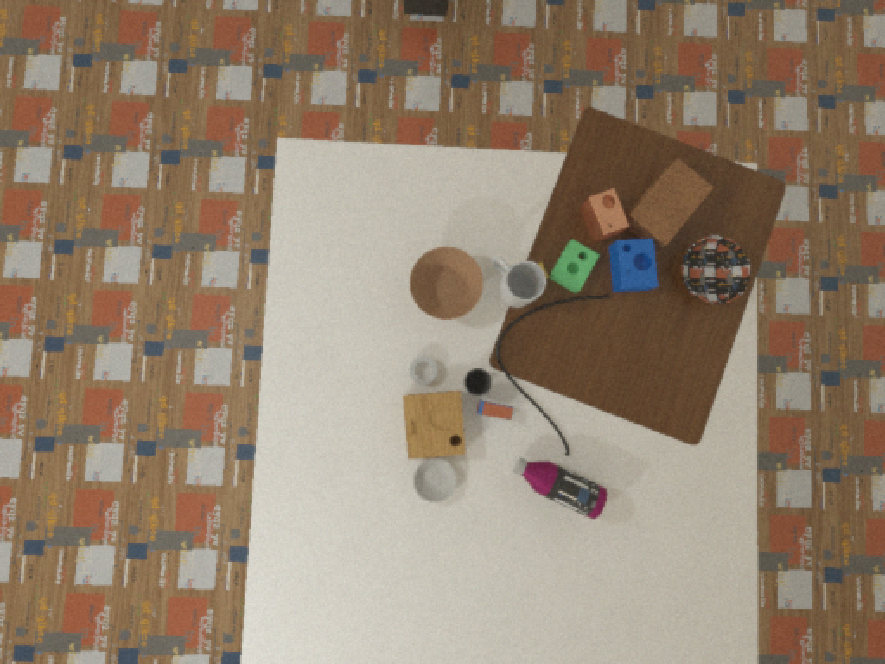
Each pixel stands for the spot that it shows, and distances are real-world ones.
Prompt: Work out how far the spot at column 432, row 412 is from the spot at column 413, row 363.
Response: 94 mm

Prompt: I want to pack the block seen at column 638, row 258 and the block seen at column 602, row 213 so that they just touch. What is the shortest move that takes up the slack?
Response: 15 mm

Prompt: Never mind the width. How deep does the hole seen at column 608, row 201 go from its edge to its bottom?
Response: 16 mm

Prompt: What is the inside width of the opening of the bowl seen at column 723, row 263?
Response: 121 mm

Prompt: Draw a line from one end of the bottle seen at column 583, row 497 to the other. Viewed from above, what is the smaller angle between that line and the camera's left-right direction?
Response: 25°

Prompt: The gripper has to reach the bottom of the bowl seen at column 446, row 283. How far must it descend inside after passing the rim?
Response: 52 mm

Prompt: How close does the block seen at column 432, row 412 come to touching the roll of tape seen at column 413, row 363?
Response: 16 mm

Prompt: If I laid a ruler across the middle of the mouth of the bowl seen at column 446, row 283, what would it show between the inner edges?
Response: 127 mm

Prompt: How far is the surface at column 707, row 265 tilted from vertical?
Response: 90°

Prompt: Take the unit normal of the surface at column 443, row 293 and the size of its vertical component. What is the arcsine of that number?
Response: 90°

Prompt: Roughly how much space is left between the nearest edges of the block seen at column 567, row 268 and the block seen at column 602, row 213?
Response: 23 mm

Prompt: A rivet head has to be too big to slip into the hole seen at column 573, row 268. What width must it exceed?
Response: 23 mm

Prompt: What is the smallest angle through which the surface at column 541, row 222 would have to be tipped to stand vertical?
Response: 89°

